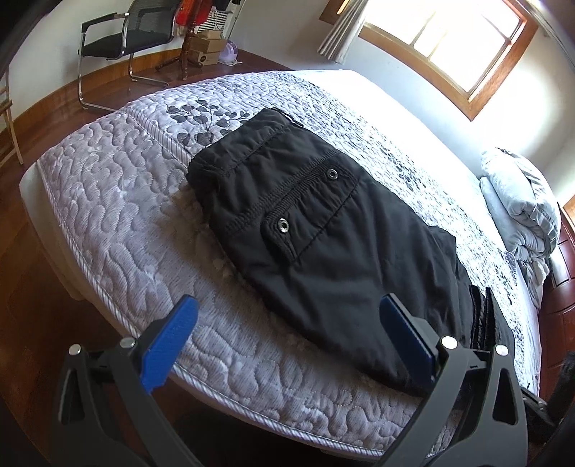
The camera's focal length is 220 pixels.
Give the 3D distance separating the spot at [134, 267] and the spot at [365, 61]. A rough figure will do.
232 centimeters

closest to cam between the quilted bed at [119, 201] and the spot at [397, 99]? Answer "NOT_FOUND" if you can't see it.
the quilted bed at [119, 201]

